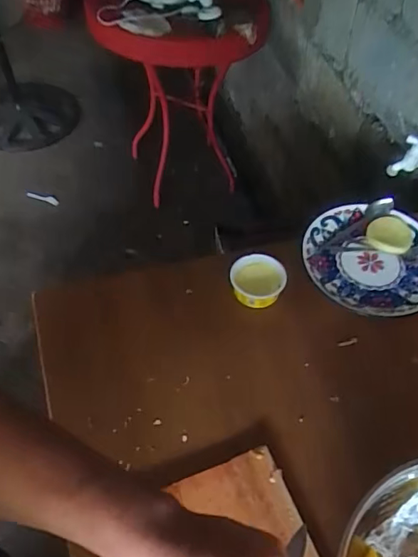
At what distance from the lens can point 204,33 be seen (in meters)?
1.85

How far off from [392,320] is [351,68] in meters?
0.87

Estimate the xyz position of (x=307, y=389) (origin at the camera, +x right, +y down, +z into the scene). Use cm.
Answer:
(15.8, 17.8, 76.8)

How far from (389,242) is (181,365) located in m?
0.48

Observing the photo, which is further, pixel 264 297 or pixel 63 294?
pixel 63 294

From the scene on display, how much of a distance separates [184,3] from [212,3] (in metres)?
0.10

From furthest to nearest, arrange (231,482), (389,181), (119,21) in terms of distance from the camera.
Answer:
(119,21), (389,181), (231,482)

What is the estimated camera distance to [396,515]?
0.56 meters

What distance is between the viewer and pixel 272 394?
2.497ft

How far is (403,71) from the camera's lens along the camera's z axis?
3.848 ft

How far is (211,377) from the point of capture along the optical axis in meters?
0.79

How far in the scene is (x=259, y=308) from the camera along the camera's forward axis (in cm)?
86.5

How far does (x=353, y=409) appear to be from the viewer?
29.54 inches

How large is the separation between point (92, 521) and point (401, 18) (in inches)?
50.11

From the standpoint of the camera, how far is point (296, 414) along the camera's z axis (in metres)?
0.74

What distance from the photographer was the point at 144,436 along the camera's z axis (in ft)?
2.38

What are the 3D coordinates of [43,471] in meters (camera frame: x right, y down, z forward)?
(-0.125, 0.146, 0.372)

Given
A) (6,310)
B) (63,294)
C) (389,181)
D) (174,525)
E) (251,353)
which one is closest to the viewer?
(174,525)

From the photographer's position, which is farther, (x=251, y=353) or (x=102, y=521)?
(x=251, y=353)

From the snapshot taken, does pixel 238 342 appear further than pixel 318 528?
Yes

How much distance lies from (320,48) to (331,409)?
142.6 cm

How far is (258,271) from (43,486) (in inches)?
22.91

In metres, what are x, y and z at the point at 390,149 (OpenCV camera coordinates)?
(0.502, -0.351, 1.373)
